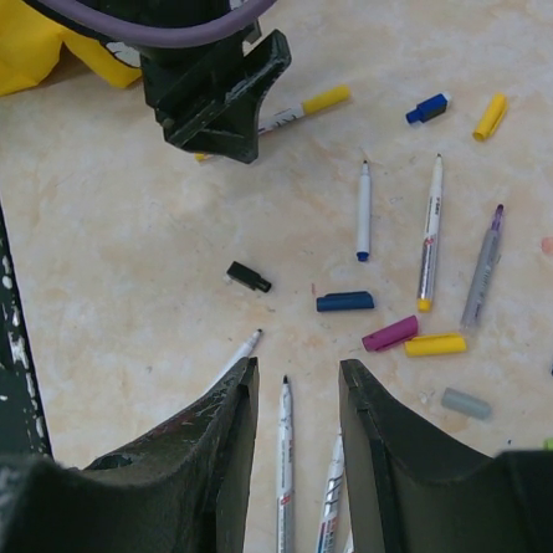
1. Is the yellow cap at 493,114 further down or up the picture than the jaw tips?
up
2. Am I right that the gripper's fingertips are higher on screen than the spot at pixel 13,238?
no
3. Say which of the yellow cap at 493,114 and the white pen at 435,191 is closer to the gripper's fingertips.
the white pen
